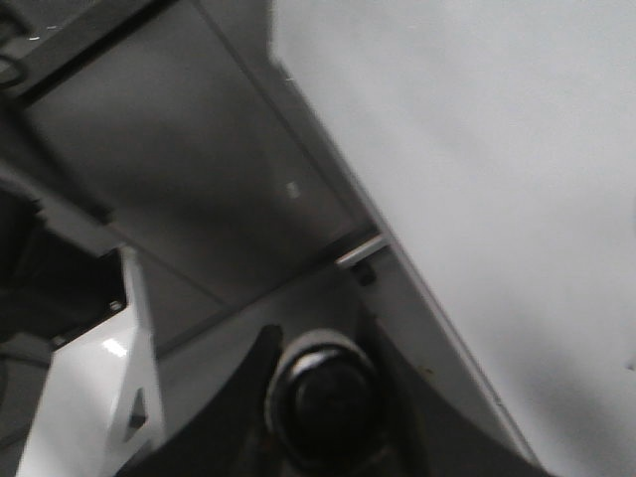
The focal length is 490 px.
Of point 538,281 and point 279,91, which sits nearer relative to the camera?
point 538,281

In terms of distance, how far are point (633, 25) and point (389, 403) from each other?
0.725 ft

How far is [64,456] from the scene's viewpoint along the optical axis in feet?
1.587

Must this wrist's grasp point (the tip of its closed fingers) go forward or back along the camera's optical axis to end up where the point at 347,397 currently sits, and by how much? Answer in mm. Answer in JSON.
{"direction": "back", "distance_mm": 37}

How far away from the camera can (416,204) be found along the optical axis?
436 mm

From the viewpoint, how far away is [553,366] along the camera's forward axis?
1.028ft

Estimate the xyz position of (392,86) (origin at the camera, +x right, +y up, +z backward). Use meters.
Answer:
(0.068, 0.123, -0.430)

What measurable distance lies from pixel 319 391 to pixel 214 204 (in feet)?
3.175

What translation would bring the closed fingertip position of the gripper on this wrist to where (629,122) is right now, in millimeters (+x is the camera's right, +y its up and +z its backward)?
(143, 80, -113)

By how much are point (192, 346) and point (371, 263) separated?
574 millimetres

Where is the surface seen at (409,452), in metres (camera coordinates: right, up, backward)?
(0.013, -0.030, -0.065)

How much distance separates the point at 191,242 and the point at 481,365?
81.9 centimetres

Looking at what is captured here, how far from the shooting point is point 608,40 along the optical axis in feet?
0.751

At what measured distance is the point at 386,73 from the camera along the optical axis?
433 millimetres

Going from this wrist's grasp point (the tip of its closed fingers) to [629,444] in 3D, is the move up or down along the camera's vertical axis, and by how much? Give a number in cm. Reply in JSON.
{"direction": "down", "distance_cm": 8.6}

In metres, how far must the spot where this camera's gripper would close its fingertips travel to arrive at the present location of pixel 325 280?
1.243

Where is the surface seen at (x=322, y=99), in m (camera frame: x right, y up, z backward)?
(0.010, 0.158, -0.608)

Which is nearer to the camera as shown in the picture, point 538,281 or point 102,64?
point 538,281

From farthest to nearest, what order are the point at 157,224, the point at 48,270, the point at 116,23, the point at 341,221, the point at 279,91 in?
1. the point at 341,221
2. the point at 157,224
3. the point at 279,91
4. the point at 116,23
5. the point at 48,270

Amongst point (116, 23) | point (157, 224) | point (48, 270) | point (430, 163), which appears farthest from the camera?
point (157, 224)

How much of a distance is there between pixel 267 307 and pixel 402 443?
134.3 cm

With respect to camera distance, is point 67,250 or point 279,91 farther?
point 279,91

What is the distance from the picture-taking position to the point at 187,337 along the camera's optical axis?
4.529ft

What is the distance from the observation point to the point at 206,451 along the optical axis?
65 mm

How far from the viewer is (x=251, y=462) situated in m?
0.063

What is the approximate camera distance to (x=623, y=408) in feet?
0.874

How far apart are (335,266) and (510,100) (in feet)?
3.501
